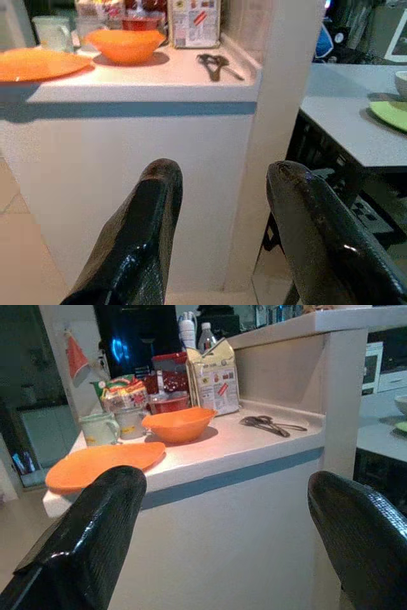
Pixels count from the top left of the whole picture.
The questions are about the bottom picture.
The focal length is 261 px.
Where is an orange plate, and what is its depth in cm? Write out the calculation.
Location: (104, 464)
Opposite edges: (45, 480), (164, 444)
Span in pixels = √((164 − 45)² + (480 − 444)²) = 124 px
Real span ≈ 22.9 cm
Depth = focal length × real span ÷ span in pixels = 261 × 22.9 ÷ 124 = 48.2 cm
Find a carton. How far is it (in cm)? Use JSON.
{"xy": [216, 378], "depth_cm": 80.7}
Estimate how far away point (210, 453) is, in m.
0.54
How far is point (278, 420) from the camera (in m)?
0.70
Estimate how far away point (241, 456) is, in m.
0.52
